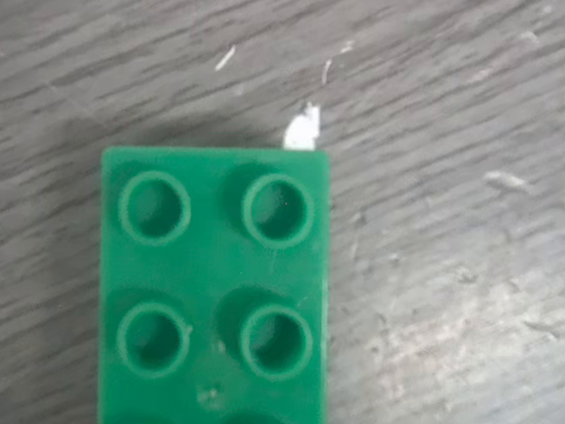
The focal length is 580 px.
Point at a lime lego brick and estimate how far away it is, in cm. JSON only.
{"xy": [214, 218], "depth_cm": 7.6}
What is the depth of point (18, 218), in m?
0.095
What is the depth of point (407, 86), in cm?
9.8
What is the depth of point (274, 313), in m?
0.073
